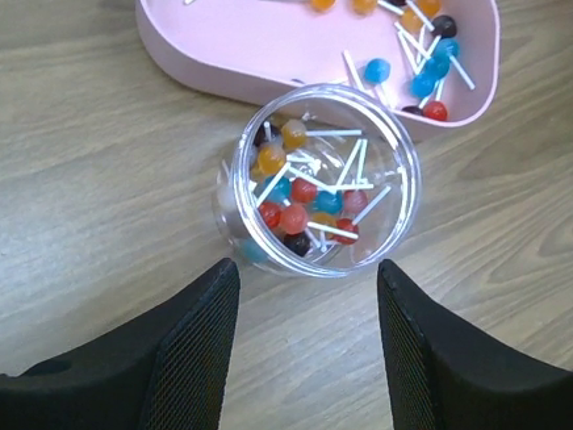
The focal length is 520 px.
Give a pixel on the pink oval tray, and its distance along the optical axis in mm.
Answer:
(185, 29), 264 mm

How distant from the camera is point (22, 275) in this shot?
0.765ft

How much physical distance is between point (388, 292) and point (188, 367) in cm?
4.9

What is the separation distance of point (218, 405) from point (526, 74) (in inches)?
12.25

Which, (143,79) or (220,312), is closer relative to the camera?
(220,312)

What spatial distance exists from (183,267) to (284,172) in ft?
0.22

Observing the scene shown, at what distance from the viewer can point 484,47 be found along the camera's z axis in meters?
0.29

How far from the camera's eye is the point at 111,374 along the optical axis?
0.240 ft

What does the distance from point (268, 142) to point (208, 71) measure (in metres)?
0.04

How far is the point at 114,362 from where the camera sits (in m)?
0.08

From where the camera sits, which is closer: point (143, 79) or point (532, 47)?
point (143, 79)

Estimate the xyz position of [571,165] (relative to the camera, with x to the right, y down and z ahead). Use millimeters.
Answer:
(197, -35, 341)

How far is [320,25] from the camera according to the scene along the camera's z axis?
28.7cm

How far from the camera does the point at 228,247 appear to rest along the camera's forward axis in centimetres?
26.2

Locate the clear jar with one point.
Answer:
[318,180]

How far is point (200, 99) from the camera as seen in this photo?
0.27m

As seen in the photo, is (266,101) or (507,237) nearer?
(266,101)

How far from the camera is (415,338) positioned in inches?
3.47

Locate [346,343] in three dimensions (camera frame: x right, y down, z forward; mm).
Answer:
(32, 69, 276)
